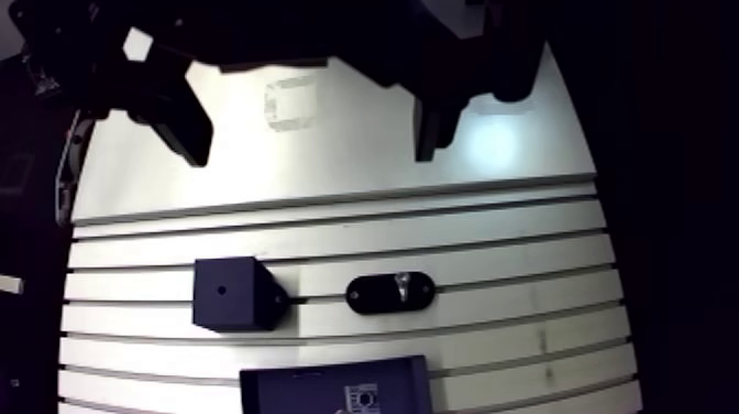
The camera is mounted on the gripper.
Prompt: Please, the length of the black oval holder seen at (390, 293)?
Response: 106 millimetres.

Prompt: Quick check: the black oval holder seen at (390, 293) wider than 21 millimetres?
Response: Yep.

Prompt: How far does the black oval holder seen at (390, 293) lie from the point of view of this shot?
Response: 476 millimetres.

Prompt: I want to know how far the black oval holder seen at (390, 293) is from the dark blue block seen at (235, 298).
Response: 174 millimetres.

